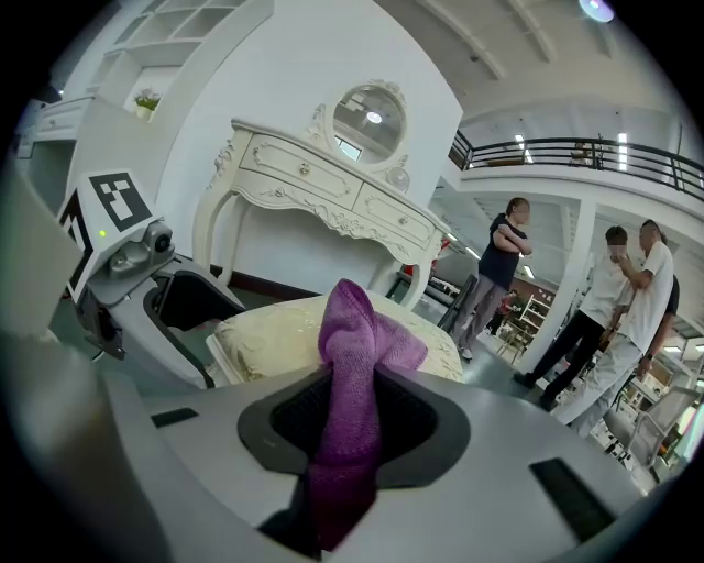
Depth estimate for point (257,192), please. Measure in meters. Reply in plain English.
0.428 m from the camera.

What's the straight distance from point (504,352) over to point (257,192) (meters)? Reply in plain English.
Close to 4.100 m.

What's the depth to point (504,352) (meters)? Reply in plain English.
The depth is 2.439 m.

